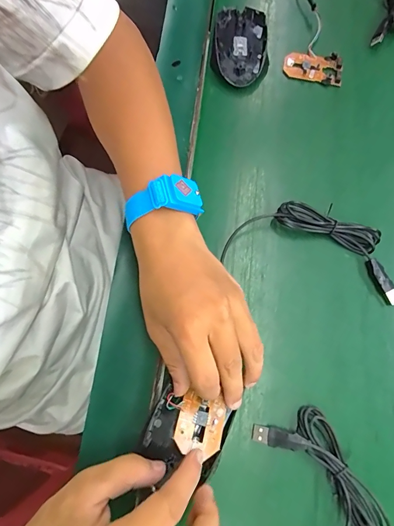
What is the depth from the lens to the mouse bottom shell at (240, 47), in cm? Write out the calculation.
Opposite edges: (245, 6), (245, 87)
Real span parallel to the image plane: about 9.6 cm
Span in the image = 87 - 6 = 81 px
Focal length: about 350 px
Depth = focal length * real span / span in the image = 350 * 9.6 / 81 = 41.5 cm
